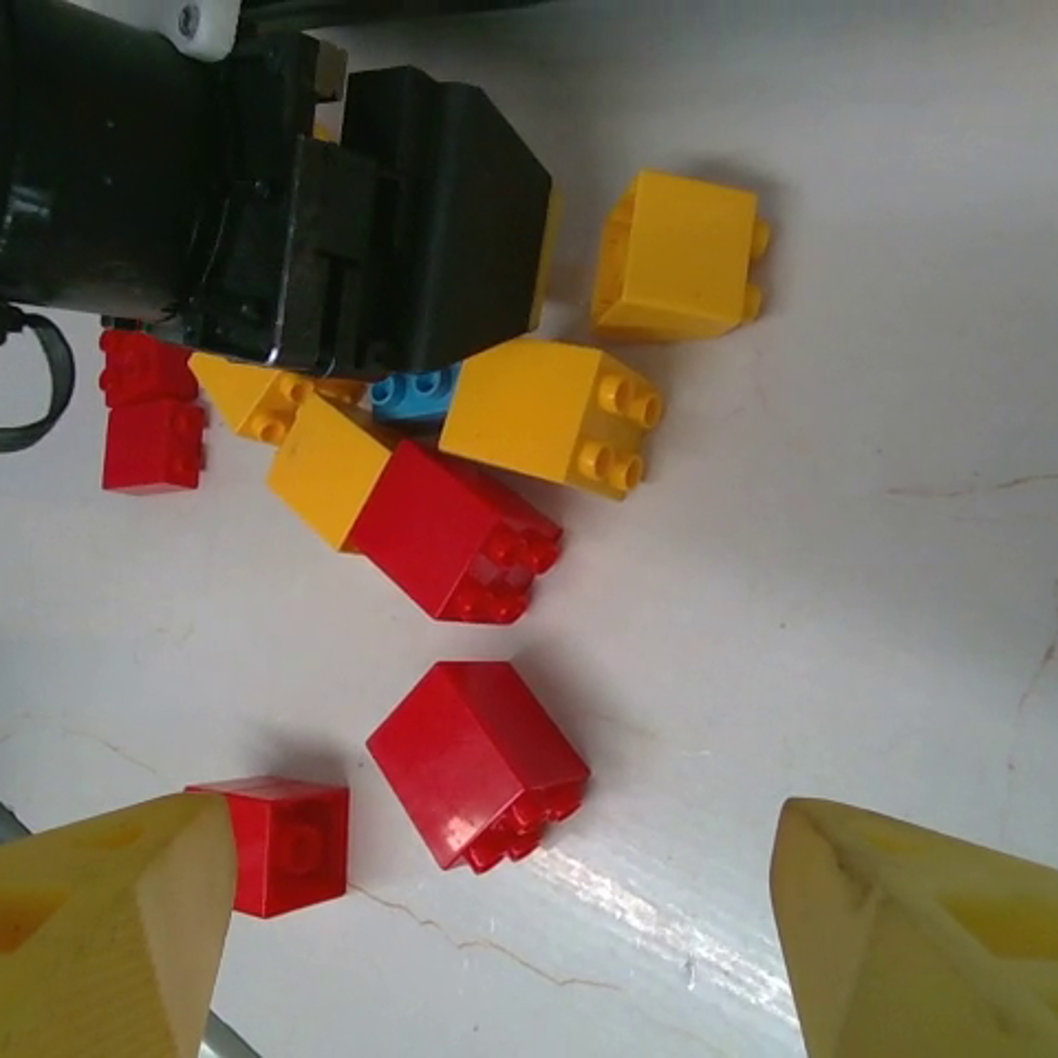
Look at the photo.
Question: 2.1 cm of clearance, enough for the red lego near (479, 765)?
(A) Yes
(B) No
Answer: (B) No

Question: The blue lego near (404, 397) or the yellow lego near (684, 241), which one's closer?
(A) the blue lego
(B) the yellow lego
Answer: (B) the yellow lego

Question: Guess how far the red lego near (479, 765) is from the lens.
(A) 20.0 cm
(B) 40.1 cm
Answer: (A) 20.0 cm

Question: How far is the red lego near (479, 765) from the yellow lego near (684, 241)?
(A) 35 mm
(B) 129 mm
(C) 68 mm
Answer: (B) 129 mm

